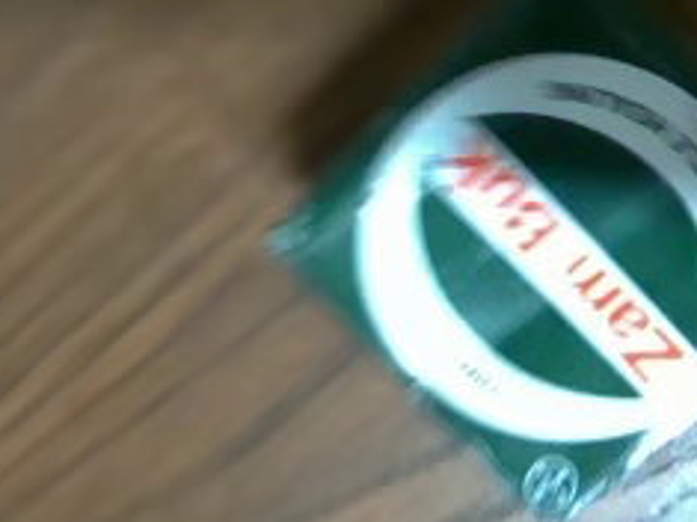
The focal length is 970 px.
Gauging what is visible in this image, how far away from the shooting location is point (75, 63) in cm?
17.1

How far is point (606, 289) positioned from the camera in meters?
0.130

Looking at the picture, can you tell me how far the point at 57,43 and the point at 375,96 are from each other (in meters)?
0.058

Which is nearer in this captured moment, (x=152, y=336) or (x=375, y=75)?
(x=375, y=75)

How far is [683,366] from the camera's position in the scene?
131mm

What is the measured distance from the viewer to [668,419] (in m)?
0.134

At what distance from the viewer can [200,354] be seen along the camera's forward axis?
0.181 meters

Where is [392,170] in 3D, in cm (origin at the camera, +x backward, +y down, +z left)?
(-13.4, -1.3, -0.6)

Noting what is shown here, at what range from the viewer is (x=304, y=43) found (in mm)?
159

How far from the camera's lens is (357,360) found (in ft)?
0.566

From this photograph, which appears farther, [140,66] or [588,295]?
[140,66]

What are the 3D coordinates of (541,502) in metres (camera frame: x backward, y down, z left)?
(-0.146, 0.037, -0.030)

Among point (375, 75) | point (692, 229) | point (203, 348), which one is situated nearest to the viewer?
point (692, 229)

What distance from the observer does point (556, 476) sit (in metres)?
0.143

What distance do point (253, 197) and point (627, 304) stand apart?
0.226ft

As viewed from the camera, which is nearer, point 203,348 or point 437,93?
point 437,93

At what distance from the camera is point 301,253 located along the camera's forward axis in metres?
0.144

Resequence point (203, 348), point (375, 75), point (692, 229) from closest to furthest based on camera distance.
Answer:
point (692, 229)
point (375, 75)
point (203, 348)

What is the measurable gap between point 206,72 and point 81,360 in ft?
0.206

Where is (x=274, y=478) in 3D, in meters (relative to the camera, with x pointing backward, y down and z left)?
(-0.184, 0.041, 0.014)

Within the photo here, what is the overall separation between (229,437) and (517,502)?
0.055 m

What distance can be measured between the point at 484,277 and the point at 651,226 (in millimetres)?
23

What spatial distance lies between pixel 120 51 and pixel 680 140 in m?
0.096
